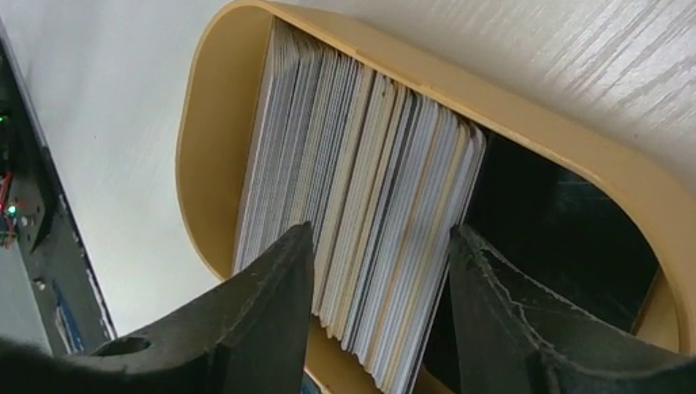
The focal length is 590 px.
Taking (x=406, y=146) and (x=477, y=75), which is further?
(x=477, y=75)

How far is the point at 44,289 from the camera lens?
503 millimetres

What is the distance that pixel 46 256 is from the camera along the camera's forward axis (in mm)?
499

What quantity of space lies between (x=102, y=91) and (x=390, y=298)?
29.9cm

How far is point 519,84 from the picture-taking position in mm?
172

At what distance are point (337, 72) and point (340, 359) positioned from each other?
0.297 feet

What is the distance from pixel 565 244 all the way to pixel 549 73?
49 millimetres

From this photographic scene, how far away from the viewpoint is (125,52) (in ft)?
1.19

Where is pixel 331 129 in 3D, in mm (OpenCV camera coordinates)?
(-5, -21, 181)

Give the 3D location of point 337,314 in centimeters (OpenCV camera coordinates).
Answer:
(-0.3, 3.7, 18.9)

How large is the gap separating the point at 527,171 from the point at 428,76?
40mm

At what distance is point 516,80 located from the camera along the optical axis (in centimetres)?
17.2

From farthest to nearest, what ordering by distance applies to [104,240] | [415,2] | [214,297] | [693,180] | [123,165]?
1. [104,240]
2. [123,165]
3. [415,2]
4. [693,180]
5. [214,297]

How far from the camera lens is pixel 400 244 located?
0.546 feet

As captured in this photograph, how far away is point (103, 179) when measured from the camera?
405 millimetres

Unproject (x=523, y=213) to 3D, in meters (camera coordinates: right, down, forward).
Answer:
(0.051, 0.005, 0.167)

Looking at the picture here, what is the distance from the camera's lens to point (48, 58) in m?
0.46

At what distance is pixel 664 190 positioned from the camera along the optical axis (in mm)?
131

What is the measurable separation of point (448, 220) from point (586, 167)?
0.04m

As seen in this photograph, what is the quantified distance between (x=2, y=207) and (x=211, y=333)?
53.8cm

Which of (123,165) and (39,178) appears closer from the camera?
(123,165)

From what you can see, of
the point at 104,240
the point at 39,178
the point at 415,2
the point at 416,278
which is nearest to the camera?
the point at 416,278

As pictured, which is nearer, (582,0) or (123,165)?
(582,0)
